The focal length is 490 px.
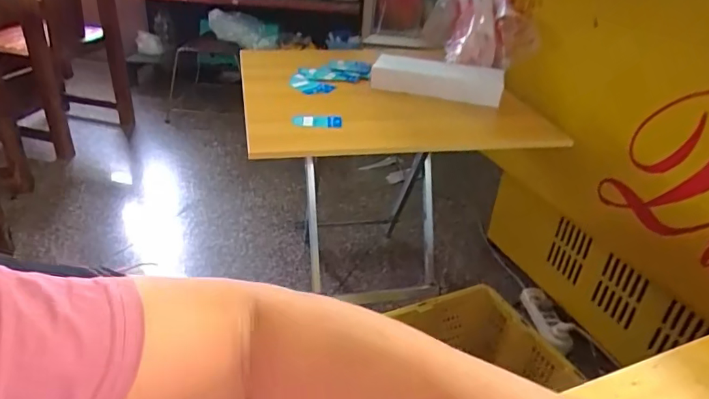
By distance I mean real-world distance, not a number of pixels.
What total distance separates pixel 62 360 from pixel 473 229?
1310 mm

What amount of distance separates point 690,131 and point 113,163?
1749 mm

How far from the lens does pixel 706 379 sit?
0.458 m

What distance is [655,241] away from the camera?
956mm

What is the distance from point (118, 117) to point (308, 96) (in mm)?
1429

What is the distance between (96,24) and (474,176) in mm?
1625

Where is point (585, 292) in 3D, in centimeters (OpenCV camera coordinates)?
(52.8, 21.2, 115.4)

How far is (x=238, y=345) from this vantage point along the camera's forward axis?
27.0 centimetres

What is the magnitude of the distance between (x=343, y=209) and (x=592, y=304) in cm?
77.3

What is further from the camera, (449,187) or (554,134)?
(449,187)

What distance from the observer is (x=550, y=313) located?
3.918 feet

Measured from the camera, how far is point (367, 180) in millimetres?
1806

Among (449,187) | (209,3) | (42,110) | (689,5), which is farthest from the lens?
(209,3)

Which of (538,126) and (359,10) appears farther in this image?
(359,10)

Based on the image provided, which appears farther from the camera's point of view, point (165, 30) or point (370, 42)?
point (165, 30)

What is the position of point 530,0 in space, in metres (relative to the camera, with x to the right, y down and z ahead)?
(0.364, -0.414, 1.029)

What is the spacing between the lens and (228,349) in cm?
26.7

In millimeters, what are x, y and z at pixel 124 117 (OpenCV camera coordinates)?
(-1017, -365, 2090)

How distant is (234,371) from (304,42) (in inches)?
81.13

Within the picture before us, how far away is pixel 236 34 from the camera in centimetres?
206.1

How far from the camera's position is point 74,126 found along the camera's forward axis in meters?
2.038

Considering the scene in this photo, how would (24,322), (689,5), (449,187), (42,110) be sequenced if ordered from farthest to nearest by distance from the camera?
(42,110)
(449,187)
(689,5)
(24,322)

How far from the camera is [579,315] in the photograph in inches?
46.53
